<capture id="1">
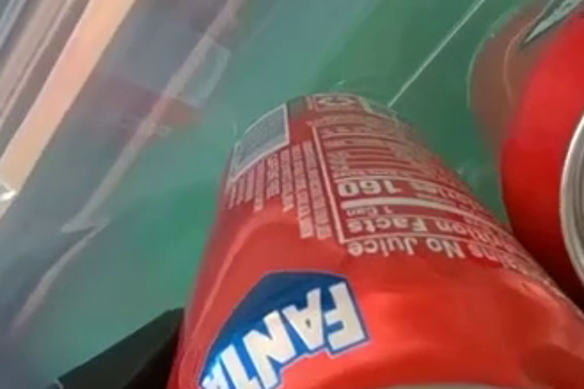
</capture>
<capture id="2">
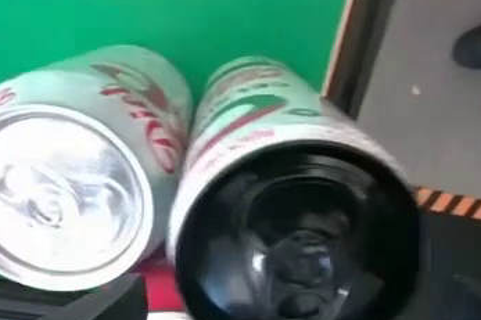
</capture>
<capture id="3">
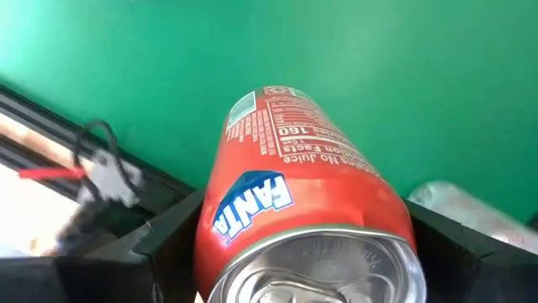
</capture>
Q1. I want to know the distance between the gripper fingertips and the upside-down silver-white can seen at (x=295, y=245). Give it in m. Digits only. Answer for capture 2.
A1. 0.021

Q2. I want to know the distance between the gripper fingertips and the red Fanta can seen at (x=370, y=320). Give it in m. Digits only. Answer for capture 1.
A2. 0.051

